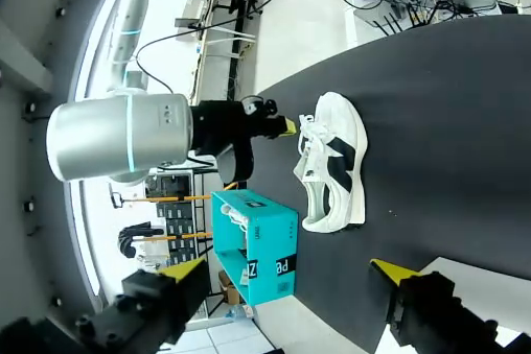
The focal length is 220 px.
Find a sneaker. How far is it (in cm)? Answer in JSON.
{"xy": [332, 139], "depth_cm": 40.7}
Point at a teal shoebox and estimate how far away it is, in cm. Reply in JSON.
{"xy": [257, 254], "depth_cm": 57.0}
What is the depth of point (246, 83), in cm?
290.5
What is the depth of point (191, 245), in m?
2.845
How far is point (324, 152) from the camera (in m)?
0.398
